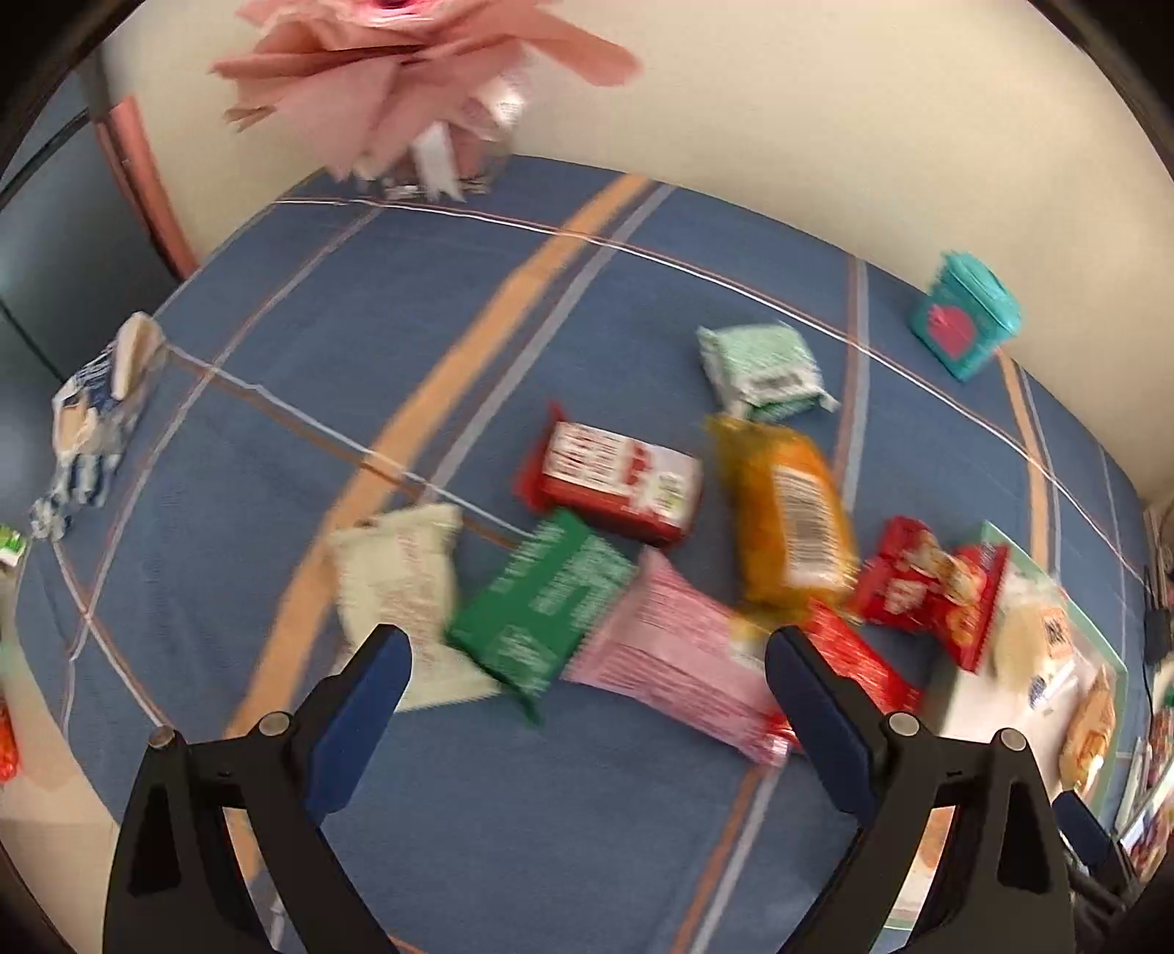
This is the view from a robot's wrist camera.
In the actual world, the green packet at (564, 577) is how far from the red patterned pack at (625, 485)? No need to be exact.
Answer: 2 inches
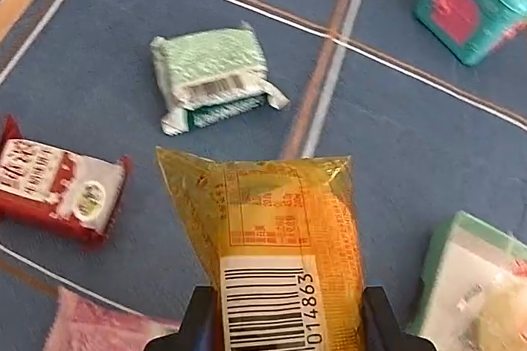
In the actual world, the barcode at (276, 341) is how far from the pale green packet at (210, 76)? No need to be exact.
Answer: 7 inches
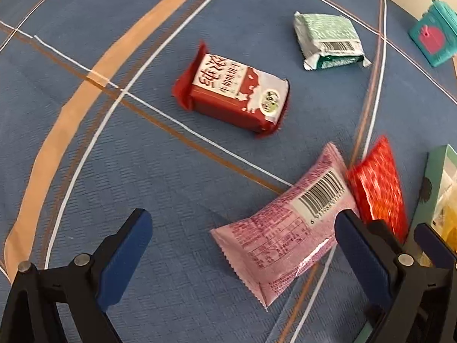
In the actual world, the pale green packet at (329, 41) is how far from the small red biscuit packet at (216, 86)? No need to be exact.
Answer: 4 inches
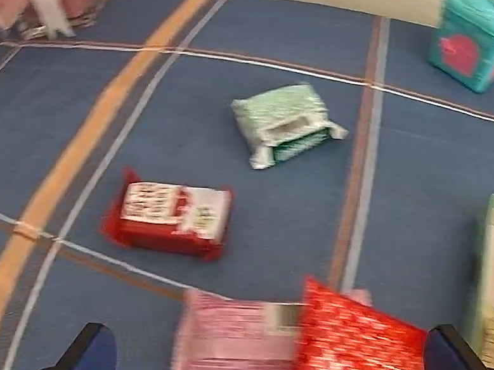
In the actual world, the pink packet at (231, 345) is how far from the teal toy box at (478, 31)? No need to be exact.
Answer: 14 inches
